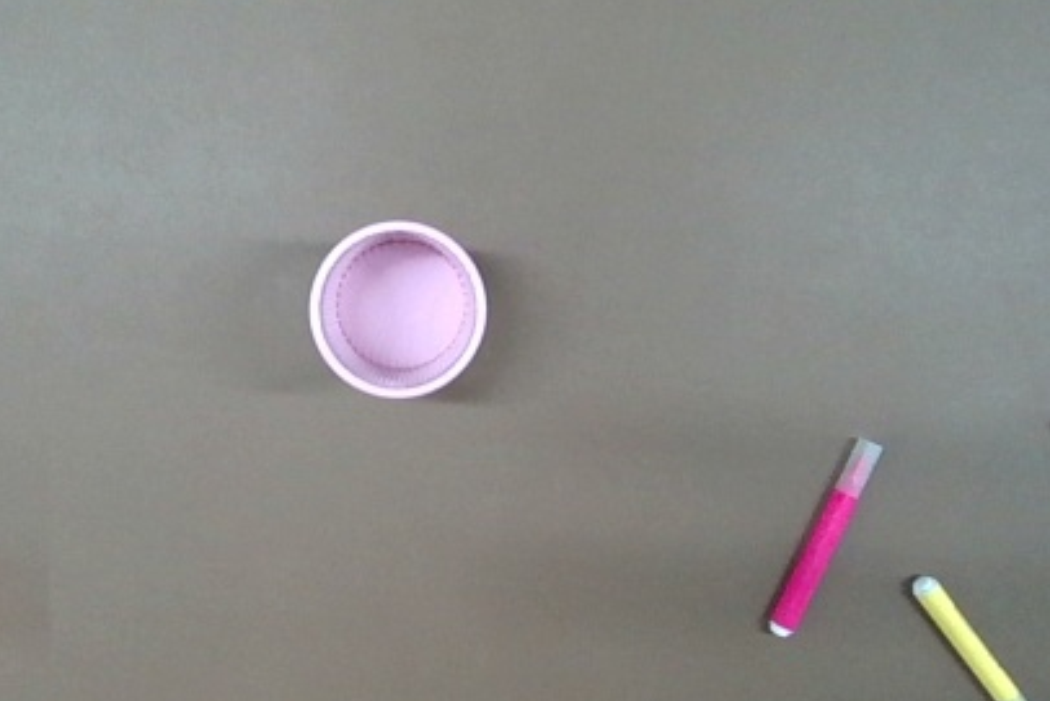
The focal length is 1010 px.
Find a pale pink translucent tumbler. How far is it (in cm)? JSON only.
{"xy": [396, 314], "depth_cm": 60.3}
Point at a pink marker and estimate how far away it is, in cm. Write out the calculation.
Position in the image: (839, 510)
Endpoints: (776, 634), (872, 442)
Apparent size = √((872 − 776)² + (634 − 442)²) = 215 px
True size ≈ 13.3 cm
Distance = focal length × true size ÷ apparent size = 1010 × 13.3 ÷ 215 = 62.5 cm
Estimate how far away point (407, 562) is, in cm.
63.5
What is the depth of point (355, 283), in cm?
59.8
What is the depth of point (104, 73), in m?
0.592
